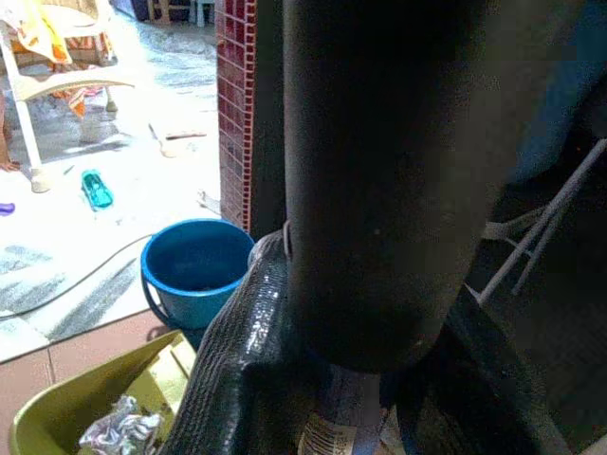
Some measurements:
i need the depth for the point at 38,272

Estimated at 112.4 cm.

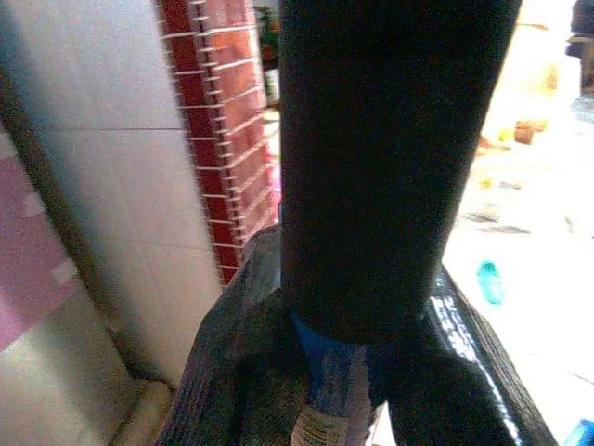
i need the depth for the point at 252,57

Estimated at 59.7 cm.

